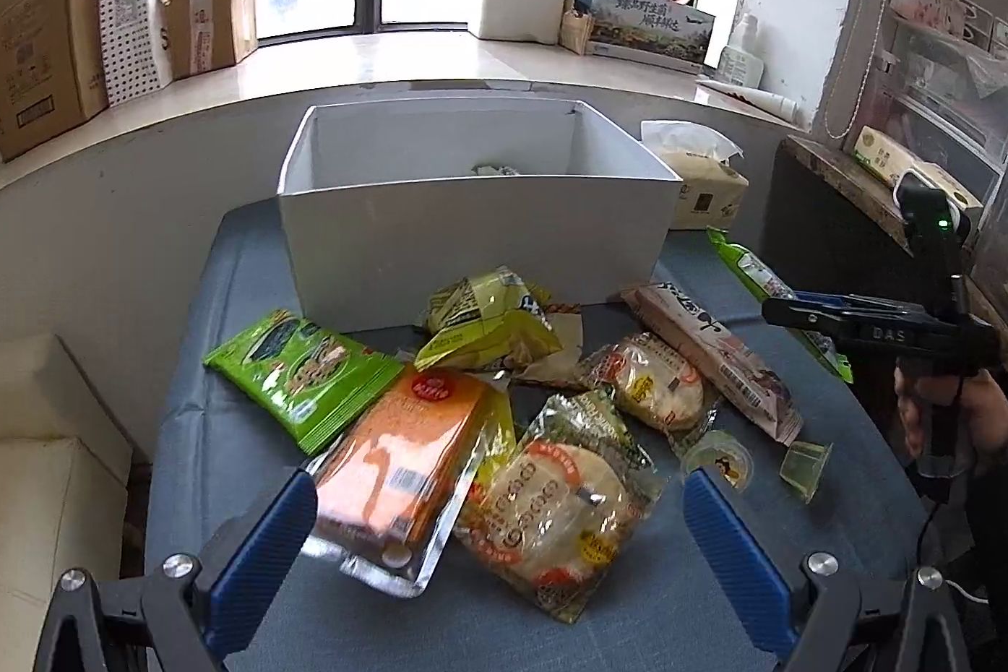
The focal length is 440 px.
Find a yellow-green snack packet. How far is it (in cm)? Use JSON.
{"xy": [485, 321], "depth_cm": 25.9}
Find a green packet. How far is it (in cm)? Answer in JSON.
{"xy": [313, 376], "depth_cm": 25.0}
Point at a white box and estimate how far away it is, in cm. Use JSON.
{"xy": [385, 210], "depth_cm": 25.8}
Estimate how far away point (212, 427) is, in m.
0.248
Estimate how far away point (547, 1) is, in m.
0.667
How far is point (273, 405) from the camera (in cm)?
23.1
